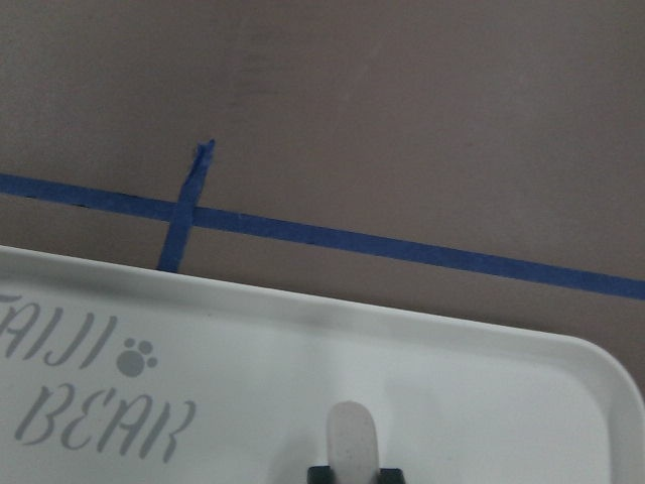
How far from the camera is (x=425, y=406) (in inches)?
7.78

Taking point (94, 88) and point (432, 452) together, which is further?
point (94, 88)

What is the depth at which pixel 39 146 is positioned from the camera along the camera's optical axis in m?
0.230

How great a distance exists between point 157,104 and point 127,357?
12.9 centimetres

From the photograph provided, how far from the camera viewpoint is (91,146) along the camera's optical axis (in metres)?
0.232

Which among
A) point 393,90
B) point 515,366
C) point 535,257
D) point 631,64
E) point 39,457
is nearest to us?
point 39,457

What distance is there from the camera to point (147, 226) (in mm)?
220

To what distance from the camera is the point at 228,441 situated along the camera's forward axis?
0.188 m

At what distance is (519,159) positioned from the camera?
248mm

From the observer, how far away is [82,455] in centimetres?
18.2

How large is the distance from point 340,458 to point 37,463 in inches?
4.71

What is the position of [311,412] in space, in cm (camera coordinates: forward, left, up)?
(19.4, 0.5, -6.9)

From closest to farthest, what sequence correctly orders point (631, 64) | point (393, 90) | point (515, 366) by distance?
point (515, 366) → point (393, 90) → point (631, 64)

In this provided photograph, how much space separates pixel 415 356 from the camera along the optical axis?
205 mm

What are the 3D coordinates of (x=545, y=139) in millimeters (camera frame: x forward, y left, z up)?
(253, -121, 57)

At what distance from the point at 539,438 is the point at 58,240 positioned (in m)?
0.228

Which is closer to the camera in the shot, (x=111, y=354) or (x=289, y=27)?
(x=111, y=354)

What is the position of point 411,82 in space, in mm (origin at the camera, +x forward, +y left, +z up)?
(261, -49, 90)

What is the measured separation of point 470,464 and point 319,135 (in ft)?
0.549

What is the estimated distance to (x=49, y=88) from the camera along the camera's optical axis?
0.795ft

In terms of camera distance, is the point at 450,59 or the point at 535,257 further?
the point at 450,59

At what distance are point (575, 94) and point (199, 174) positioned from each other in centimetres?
21.4
